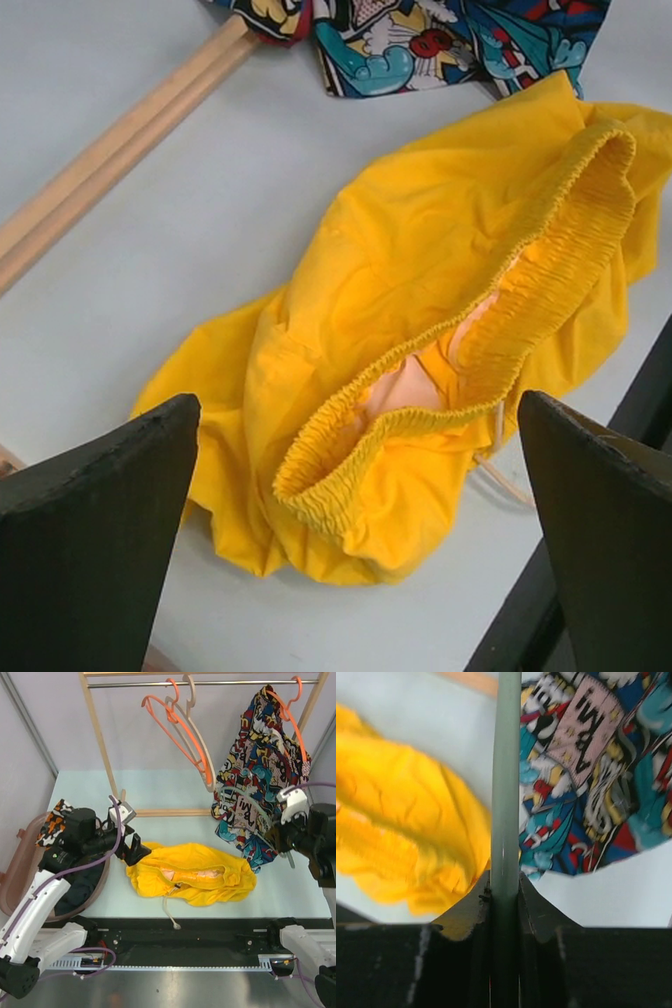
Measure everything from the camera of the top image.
* **distance from camera to the shorts at x=444, y=281:** 37.7 centimetres.
* **the shorts at x=444, y=281 to the elastic waistband at x=543, y=266 straight line:** 7.7 centimetres.
* **distant one of point x=102, y=71, the elastic waistband at x=543, y=266:** Point x=102, y=71.
* **greater camera distance (point x=556, y=561, point x=219, y=40):** Point x=219, y=40.
